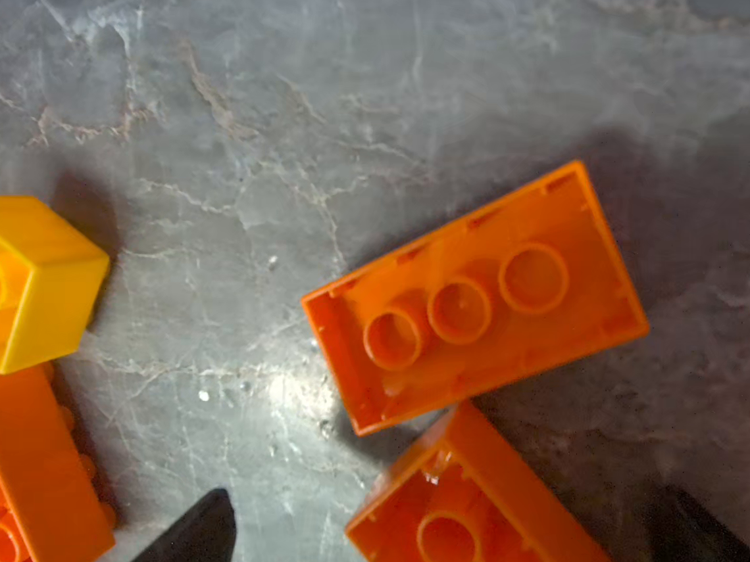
Move the orange brick at column 7, row 472, not the camera: which way, horizontally, gets it centred in the image?
right
Is a 0.01 m forward movement of the gripper going to overshoot the orange brick at column 7, row 472 with the fingertips?
no
